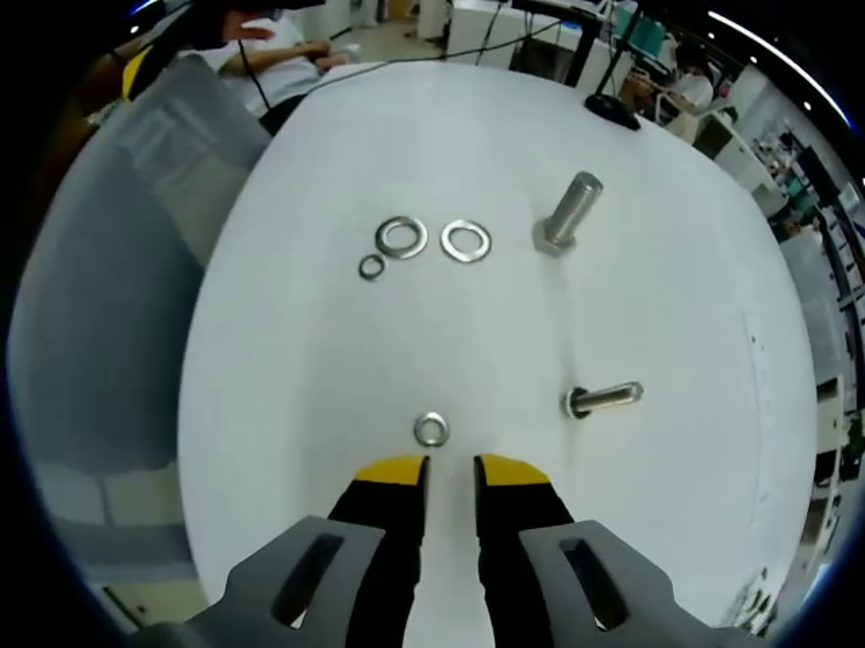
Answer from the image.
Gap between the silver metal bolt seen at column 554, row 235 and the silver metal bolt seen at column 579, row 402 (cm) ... 9cm
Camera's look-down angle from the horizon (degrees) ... 70°
